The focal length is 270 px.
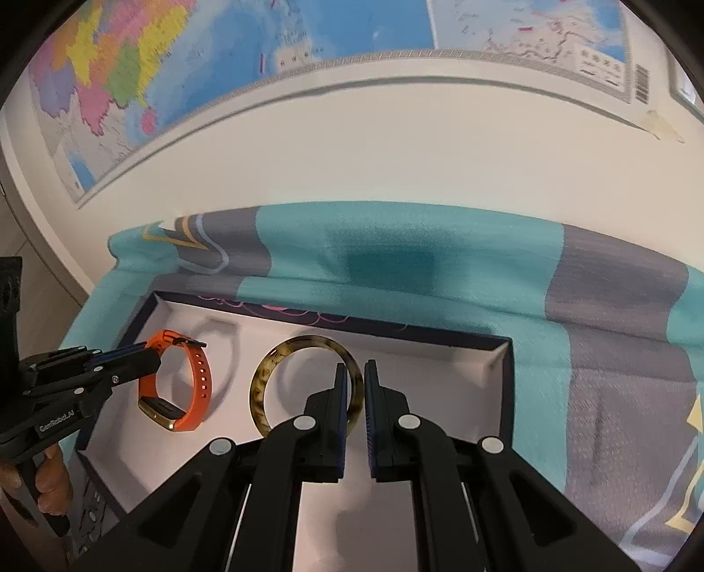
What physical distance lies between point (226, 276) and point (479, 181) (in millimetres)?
229

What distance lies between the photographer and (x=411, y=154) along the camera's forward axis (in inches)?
6.30

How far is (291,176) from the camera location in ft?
0.661

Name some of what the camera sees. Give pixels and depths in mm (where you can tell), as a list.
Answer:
- mottled bangle (264,379)
- tray (502,379): 121 mm

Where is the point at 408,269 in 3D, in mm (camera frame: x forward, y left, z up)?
(207, -43, 28)

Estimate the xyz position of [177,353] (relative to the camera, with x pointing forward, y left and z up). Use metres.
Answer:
(0.193, 0.150, -0.042)

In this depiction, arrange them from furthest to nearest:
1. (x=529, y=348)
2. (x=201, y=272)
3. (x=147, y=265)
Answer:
(x=147, y=265) → (x=201, y=272) → (x=529, y=348)

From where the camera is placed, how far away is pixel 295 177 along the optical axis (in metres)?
0.201

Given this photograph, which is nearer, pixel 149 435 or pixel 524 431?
pixel 524 431

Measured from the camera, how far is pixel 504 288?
0.186 metres

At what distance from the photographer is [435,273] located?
20.2cm

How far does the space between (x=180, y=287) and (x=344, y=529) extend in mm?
263

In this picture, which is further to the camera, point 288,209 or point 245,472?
point 288,209

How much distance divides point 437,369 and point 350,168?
0.152m

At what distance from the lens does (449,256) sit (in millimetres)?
188

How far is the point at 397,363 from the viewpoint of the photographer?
0.155 metres

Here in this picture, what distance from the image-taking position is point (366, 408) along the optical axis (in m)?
0.092

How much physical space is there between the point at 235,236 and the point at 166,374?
0.485 feet
